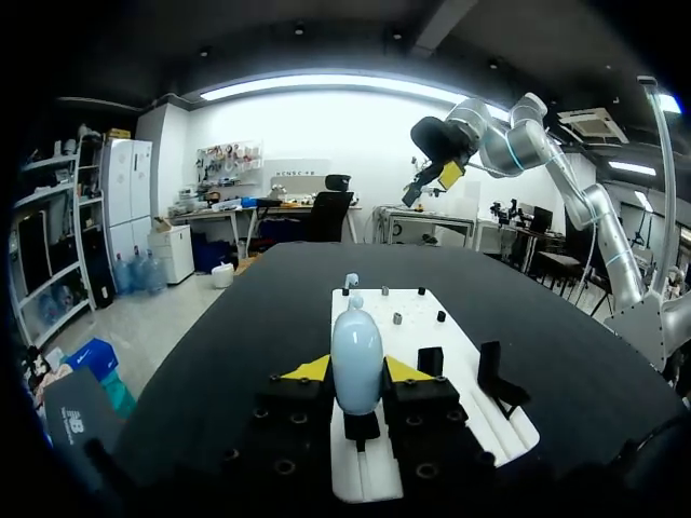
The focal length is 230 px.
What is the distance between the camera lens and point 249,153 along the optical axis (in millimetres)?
2611

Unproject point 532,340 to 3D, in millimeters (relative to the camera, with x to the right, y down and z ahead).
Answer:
(238, 96, 240)

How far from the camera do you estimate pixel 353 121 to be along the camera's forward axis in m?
2.65

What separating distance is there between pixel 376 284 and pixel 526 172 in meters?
4.26

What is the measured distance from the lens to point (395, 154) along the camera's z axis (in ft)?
9.27

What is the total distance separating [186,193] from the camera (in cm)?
248.1

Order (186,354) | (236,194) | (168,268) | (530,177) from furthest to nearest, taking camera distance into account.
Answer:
(530,177), (236,194), (168,268), (186,354)

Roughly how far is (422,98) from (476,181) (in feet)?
4.99

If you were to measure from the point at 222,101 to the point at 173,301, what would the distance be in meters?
3.02

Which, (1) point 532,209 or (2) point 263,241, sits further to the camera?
(1) point 532,209

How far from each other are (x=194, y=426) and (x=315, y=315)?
20.9cm

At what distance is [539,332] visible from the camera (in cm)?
25.5

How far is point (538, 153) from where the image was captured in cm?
31.5

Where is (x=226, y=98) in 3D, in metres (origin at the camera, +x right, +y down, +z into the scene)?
(-2.071, -2.653, 2.254)

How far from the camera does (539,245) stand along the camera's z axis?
2853mm

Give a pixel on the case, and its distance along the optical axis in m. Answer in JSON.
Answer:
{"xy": [356, 348], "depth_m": 0.089}

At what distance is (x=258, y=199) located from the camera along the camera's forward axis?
2331 mm

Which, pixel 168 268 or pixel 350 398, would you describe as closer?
pixel 350 398
